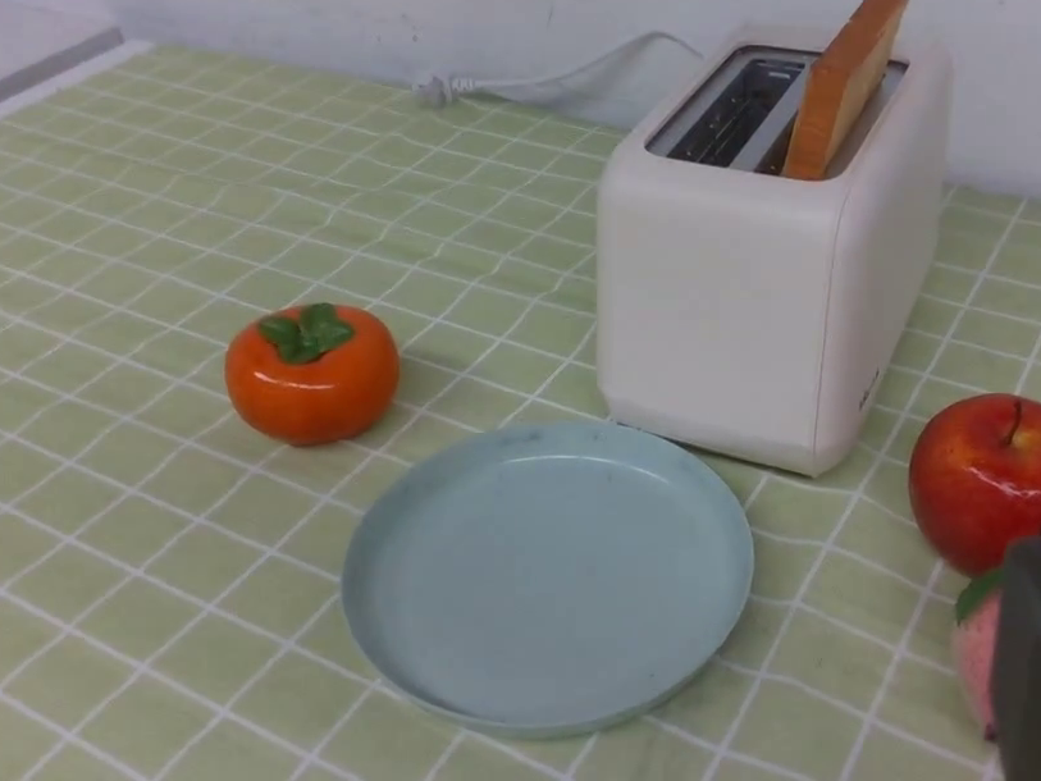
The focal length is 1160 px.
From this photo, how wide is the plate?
18.8 cm

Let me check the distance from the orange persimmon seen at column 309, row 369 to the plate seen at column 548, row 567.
16.9 cm

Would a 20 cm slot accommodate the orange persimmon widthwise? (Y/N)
Y

